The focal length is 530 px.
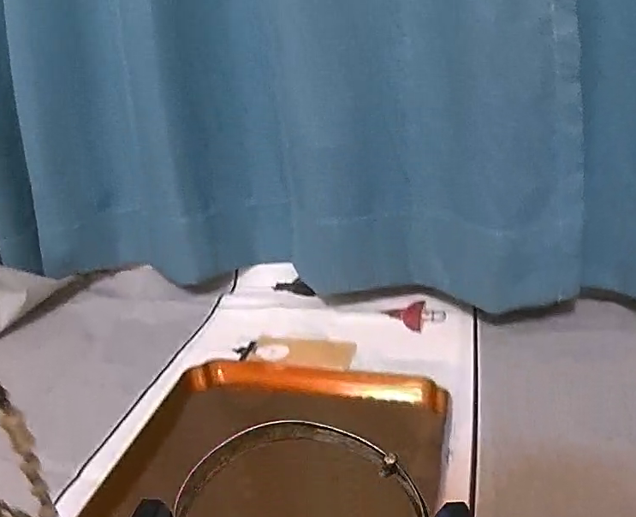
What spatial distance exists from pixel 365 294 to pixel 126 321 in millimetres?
311

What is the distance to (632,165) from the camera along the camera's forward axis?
499 millimetres

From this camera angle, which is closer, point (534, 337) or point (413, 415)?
point (413, 415)

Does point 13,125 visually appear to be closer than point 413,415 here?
No

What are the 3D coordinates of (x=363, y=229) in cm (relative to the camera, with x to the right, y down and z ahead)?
(5.0, -3.2, 58.6)

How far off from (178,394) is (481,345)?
30.8 cm

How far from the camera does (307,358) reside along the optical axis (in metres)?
0.53

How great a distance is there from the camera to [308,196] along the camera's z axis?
586 millimetres

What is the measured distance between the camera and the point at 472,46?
47.2 cm

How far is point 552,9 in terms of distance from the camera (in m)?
0.43

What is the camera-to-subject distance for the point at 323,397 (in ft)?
1.53

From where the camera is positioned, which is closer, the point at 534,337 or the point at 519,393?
the point at 519,393

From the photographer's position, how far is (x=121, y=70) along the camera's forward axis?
0.64m

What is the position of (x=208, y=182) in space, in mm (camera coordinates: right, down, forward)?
(-137, -99, 660)

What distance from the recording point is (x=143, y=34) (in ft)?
1.90

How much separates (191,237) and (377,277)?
242mm

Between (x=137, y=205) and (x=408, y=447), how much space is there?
0.51 m
